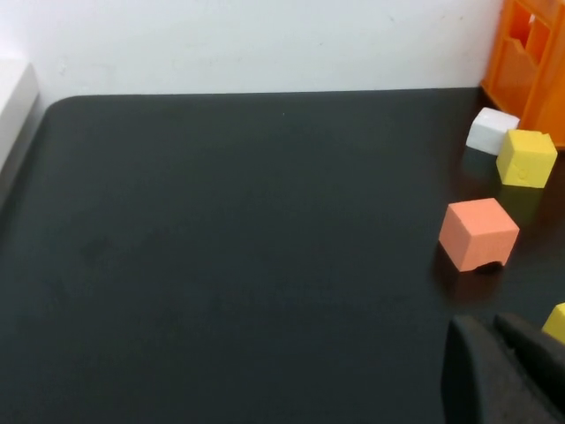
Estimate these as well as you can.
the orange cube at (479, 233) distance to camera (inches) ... 14.5
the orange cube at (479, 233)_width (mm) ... 57
